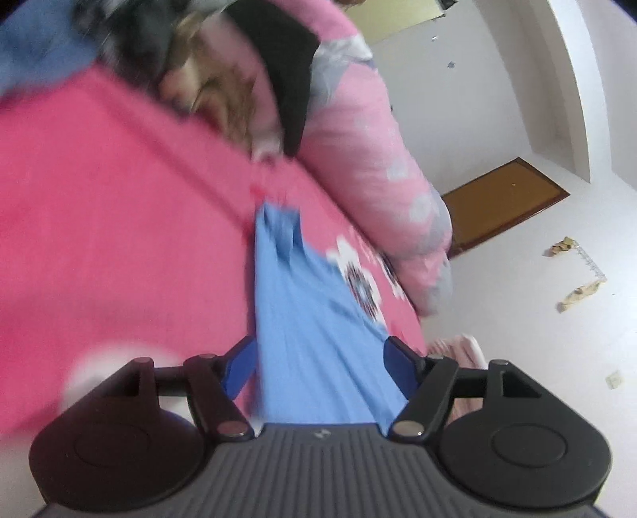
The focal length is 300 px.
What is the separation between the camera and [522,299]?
1566mm

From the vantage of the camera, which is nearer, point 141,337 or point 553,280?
point 141,337

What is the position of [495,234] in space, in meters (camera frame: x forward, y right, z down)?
(2.025, 1.373, -0.307)

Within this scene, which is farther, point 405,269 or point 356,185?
point 405,269

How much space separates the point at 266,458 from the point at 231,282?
0.671ft

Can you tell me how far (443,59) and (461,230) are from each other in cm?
154.6

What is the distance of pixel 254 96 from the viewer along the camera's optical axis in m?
0.349

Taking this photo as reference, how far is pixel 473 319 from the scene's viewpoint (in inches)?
67.54

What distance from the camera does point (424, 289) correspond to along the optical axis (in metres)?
1.065

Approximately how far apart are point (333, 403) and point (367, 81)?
0.610m

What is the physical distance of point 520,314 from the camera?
1.514m

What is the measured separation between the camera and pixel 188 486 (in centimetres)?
4.0

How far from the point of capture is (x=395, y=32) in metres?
1.572

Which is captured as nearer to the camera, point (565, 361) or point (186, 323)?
point (186, 323)

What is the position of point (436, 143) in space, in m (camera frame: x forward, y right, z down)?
(2.440, 1.090, -1.216)

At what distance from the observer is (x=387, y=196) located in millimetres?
706

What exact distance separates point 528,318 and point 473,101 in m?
1.973
